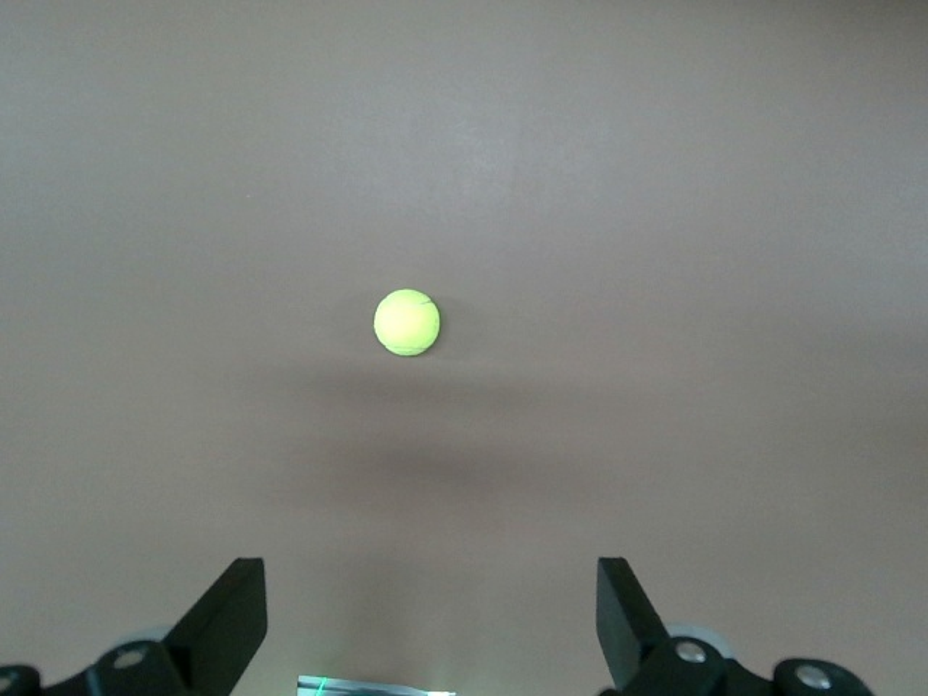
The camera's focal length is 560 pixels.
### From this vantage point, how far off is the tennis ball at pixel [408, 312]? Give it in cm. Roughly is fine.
55 centimeters

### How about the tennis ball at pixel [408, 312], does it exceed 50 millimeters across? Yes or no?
yes

